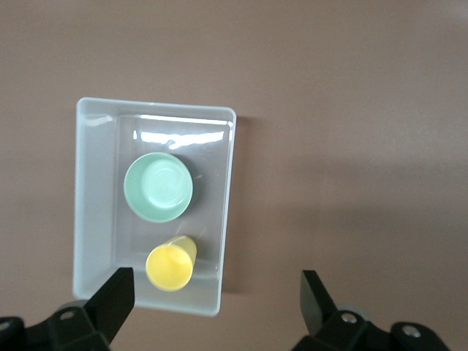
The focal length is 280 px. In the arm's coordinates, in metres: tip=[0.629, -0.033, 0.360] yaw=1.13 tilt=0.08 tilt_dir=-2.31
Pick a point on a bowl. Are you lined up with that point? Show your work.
Bowl: at (158, 187)
Spot straight below the gripper: (246, 199)
Gap right in the picture ≈ -0.165 m
Gap up in the picture ≈ 0.024 m
Picture right, in the arm's axes = (cos(yaw), sin(yaw)) = (cos(1.13), sin(1.13)) = (0.427, 0.904)
Picture up, in the arm's axes = (-sin(yaw), cos(yaw)) = (-0.904, 0.427)
Move = gap right · picture right + gap up · picture up = -0.165 · (0.427, 0.904) + 0.024 · (-0.904, 0.427) = (-0.092, -0.139) m
New position = tip + move = (0.629, -0.033) + (-0.092, -0.139) = (0.537, -0.172) m
Length of the move = √((-0.092)² + (-0.139)²) = 0.167 m
Lined up (within 0.02 m)? 0.167 ≥ 0.02, so no
